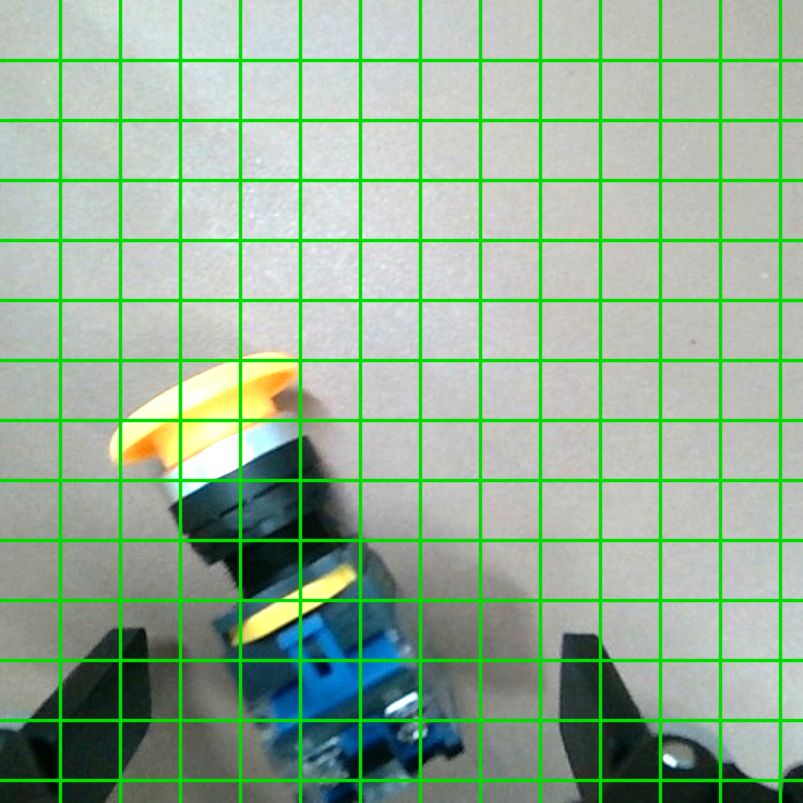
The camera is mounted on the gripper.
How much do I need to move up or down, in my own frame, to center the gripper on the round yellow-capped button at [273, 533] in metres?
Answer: up 0.035
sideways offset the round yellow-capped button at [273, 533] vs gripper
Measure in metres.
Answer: left 0.015
